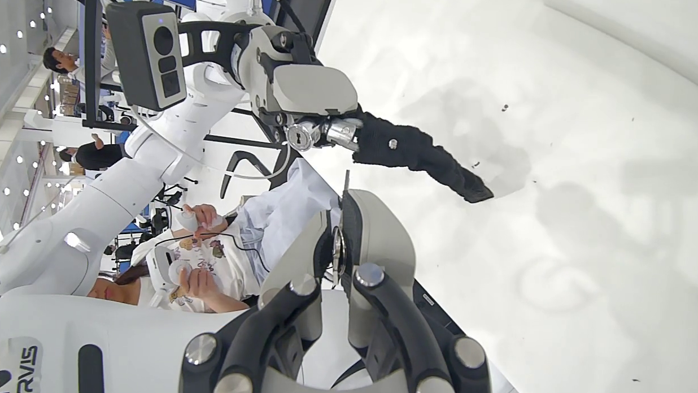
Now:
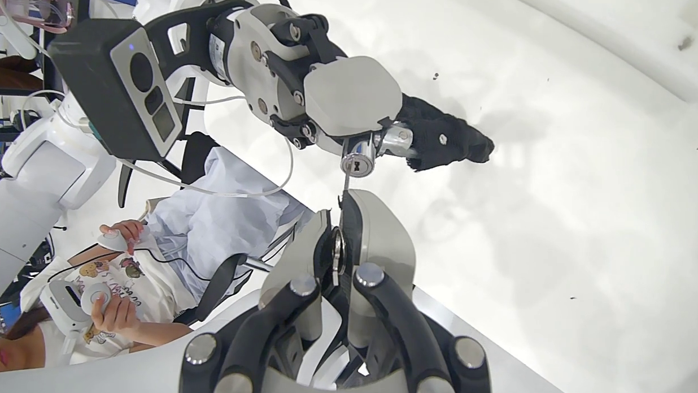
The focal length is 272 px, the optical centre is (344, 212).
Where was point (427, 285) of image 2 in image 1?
[467, 325]
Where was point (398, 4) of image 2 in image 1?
[474, 37]
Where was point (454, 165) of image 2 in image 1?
[513, 202]
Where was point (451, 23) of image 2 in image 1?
[526, 55]
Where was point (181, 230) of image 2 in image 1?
[260, 225]
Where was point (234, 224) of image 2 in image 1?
[301, 227]
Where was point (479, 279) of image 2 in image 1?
[526, 332]
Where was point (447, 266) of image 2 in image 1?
[492, 310]
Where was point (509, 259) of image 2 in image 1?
[565, 317]
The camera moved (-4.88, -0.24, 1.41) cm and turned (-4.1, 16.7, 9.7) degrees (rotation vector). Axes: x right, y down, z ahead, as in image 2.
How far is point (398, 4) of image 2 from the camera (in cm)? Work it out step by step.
Same point in image 1: (474, 37)
Lens distortion: too large to triangulate
Depth by eye ≈ 37.4 cm
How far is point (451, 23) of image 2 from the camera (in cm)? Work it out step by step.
Same point in image 1: (526, 55)
Lens distortion: too large to triangulate
Depth by eye ≈ 34.7 cm
